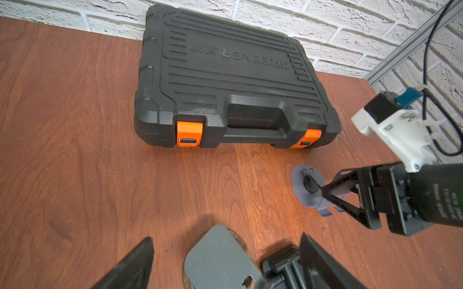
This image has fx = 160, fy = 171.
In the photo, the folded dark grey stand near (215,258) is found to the left of the gripper.
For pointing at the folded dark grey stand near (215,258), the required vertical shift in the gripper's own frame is down.
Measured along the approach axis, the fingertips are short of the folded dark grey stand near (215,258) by 6 centimetres.
